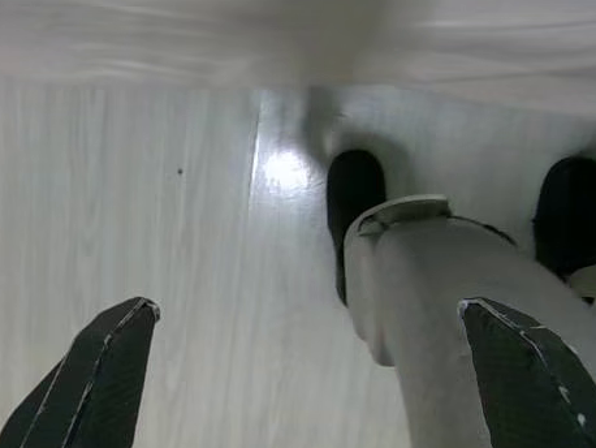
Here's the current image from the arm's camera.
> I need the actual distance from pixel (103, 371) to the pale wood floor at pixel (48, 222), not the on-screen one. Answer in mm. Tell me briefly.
Estimated: 643 mm.
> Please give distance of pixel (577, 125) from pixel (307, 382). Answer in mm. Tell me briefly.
Best guess: 451 mm.
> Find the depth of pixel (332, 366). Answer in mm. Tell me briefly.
Roughly 693 mm.
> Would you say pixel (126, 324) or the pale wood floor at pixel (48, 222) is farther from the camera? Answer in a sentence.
My answer is the pale wood floor at pixel (48, 222).
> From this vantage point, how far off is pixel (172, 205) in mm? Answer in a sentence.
I'd say 652 mm.
